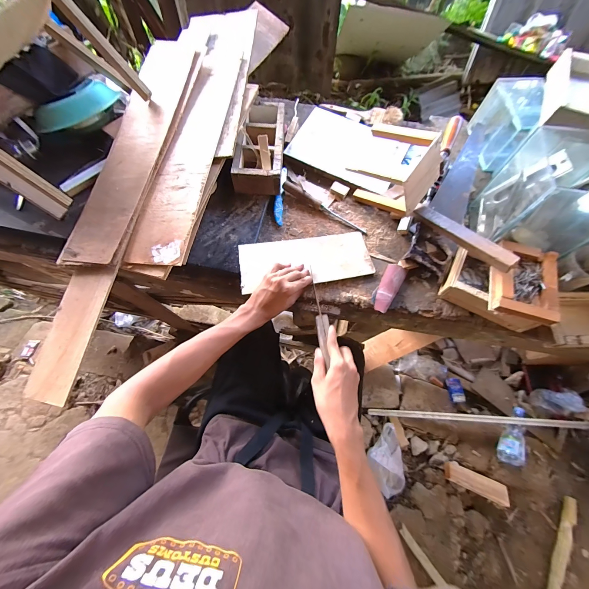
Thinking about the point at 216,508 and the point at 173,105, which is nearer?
the point at 216,508

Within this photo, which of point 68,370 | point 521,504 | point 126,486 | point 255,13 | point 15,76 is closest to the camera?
point 126,486

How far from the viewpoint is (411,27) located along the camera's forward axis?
66.83 inches

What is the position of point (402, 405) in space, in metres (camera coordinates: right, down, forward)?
(0.475, 0.489, 1.138)

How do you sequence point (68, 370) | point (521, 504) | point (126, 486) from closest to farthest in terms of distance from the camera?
point (126, 486) < point (68, 370) < point (521, 504)

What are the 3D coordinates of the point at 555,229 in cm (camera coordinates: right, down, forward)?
(54.7, -13.7, 54.3)

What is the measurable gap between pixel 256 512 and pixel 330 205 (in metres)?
0.596

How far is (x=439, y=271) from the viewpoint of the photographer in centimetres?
53.6

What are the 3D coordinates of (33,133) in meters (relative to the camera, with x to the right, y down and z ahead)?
(-0.611, -0.377, 0.606)

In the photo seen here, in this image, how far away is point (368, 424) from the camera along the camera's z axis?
1.104m

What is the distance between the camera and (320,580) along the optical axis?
23.7 centimetres

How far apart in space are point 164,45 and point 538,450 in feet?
6.463

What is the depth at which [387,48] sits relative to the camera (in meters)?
1.828

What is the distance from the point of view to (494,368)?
1.233 m

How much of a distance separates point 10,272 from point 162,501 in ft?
4.131

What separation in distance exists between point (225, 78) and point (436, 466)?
5.023ft

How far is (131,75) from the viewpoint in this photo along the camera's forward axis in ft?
1.959

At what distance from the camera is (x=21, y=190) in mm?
540

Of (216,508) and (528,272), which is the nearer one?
(216,508)

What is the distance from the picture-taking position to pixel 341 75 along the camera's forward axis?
6.937 feet

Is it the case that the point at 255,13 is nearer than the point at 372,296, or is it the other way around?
the point at 372,296

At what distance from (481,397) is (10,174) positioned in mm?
1756

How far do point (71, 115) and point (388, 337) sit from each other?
1.236 metres
